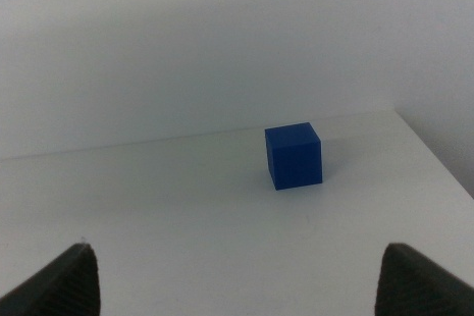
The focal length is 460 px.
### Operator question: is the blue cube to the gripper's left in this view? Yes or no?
No.

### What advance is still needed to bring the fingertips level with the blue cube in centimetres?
34.2

